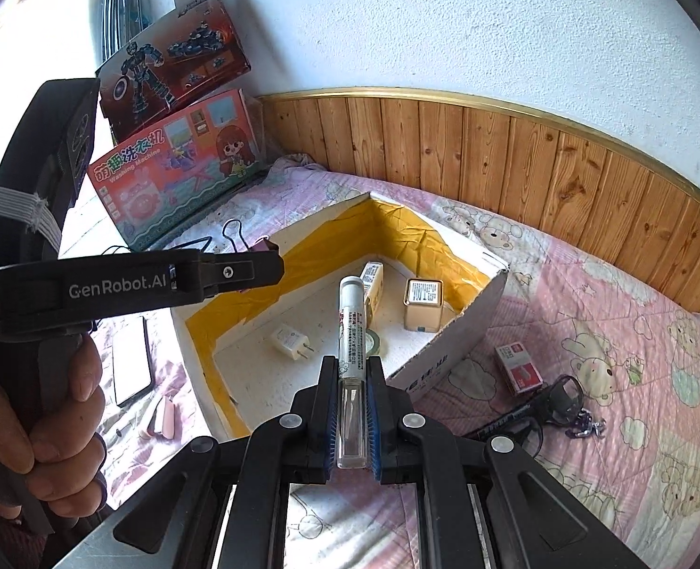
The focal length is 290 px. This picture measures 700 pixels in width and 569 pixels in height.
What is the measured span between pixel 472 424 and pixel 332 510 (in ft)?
0.557

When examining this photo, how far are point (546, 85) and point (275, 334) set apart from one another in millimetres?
569

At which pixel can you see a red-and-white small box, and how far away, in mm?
(517, 364), 285 mm

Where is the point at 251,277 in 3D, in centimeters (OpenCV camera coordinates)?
(-4.8, -0.4, 13.5)

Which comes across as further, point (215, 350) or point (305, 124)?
point (305, 124)

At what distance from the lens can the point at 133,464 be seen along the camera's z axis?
0.801 ft

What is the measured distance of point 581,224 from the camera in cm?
40.4

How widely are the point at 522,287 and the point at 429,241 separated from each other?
177mm

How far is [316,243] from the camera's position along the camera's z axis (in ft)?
1.278

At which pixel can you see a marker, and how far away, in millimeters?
(539, 411), 229 millimeters

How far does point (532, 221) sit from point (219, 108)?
820 mm

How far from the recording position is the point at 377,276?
368 mm

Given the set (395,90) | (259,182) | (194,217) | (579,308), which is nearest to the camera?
(579,308)

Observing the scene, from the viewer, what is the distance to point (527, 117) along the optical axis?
361 millimetres

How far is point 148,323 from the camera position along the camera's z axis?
1.406ft

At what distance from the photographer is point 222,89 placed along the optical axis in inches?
25.17

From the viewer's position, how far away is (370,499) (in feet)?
0.736

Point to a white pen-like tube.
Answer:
(353, 329)

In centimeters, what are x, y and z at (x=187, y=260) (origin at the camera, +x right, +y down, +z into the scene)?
(-5.3, -0.8, 8.4)

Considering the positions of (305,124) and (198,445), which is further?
(305,124)
